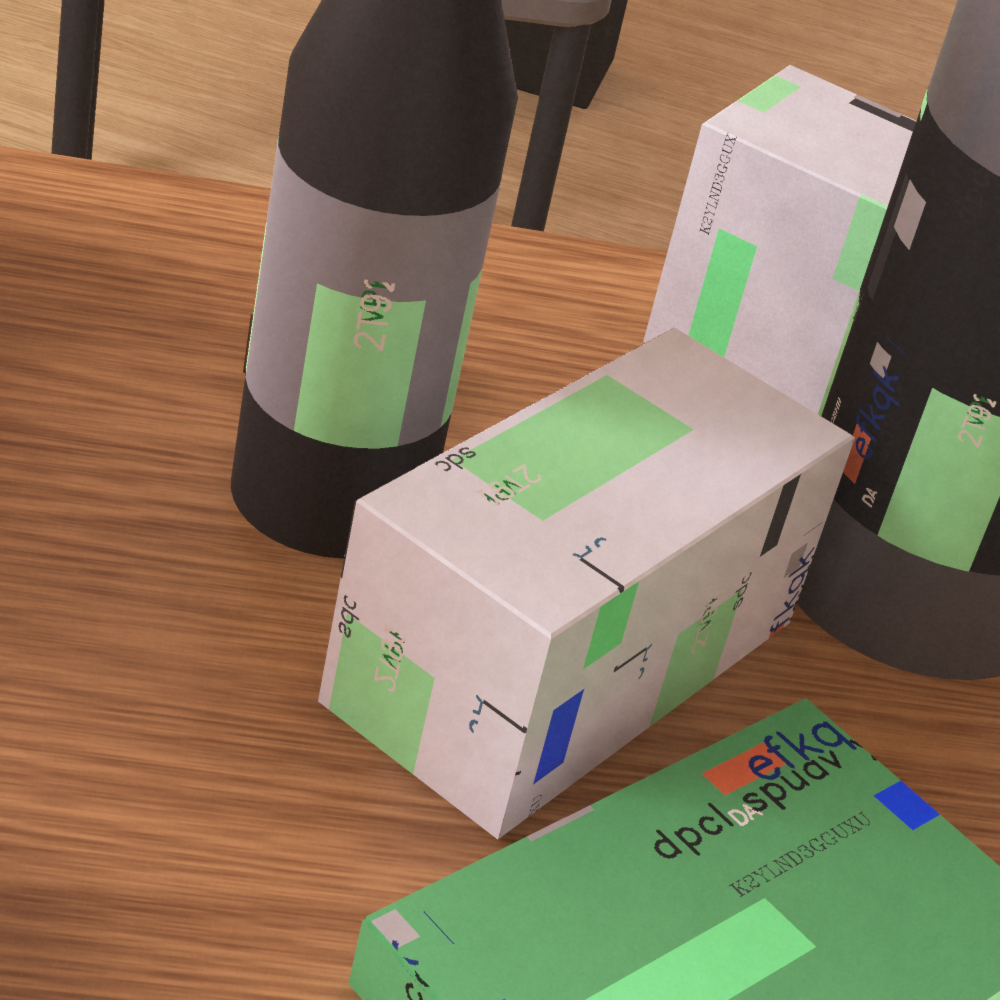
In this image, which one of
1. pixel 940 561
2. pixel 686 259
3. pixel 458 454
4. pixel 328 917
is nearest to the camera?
pixel 328 917

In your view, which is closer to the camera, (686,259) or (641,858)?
(641,858)

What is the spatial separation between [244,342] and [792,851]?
0.871 ft

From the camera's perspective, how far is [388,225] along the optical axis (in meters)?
0.564

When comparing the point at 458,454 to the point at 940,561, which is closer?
the point at 458,454

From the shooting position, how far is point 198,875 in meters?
0.529

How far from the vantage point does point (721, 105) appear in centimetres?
263.0

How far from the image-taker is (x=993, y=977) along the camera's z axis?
1.702ft

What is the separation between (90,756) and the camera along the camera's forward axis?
0.553 metres

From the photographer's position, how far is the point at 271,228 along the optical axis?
58.7 centimetres

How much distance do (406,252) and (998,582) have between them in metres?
0.192

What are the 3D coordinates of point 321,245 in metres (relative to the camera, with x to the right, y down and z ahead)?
(-0.046, -0.066, 0.572)

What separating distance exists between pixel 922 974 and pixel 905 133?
0.309 meters

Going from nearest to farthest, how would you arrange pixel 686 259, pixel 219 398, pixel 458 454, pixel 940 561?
pixel 458 454 < pixel 940 561 < pixel 219 398 < pixel 686 259

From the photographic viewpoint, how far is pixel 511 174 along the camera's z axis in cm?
240.5

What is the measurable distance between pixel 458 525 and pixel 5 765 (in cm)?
12.7

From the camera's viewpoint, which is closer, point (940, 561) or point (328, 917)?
point (328, 917)

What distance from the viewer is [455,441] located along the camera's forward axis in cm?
68.6

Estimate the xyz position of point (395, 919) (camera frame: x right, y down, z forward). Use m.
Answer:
(-0.024, 0.095, 0.499)

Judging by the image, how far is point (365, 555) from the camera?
0.547 metres

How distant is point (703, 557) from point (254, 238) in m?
0.260

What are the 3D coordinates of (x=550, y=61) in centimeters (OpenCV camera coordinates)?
(4.0, -34.7, 174.6)

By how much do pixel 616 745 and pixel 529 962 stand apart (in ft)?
0.330
